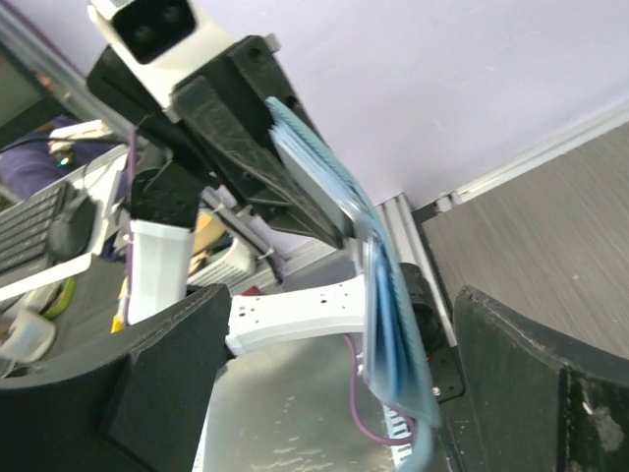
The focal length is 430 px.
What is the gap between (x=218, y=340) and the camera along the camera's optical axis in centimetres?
14.0

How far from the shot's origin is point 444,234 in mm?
708

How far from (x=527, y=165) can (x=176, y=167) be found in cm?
61.6

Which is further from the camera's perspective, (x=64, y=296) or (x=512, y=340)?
(x=64, y=296)

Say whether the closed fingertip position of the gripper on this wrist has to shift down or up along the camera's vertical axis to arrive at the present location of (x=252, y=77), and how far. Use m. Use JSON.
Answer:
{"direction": "up", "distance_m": 0.108}

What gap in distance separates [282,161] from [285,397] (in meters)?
0.550

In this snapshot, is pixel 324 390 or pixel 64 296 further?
pixel 64 296

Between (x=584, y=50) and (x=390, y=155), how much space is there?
0.349 metres

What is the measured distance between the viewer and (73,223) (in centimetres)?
58.3

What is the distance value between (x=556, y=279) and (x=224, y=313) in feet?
1.777

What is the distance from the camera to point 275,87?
242 millimetres

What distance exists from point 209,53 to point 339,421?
0.531m

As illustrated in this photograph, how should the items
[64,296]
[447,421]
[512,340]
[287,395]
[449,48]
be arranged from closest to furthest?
[512,340], [447,421], [449,48], [287,395], [64,296]

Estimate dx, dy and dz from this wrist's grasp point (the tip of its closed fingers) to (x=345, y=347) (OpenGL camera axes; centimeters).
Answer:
(4.3, -16.1, -53.5)

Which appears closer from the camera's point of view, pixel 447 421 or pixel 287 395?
pixel 447 421

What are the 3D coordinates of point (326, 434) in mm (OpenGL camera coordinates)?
(19, -288, -612)

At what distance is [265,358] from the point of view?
770 mm

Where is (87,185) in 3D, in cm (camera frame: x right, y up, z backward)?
(-32.8, 7.4, -64.4)

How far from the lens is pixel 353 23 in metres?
0.604

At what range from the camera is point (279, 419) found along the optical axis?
0.675 m

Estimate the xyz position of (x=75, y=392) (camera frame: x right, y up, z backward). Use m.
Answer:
(-0.037, -0.024, -0.068)

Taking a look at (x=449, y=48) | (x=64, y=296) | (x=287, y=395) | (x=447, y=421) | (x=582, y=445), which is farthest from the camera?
(x=64, y=296)

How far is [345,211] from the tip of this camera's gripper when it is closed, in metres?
0.050

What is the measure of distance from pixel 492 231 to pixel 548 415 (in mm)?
629

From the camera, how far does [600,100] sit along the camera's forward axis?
704 millimetres

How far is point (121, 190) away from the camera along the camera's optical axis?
593 millimetres

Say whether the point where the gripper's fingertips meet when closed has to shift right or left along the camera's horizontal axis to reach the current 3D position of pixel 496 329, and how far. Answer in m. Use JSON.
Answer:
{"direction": "right", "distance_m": 0.037}
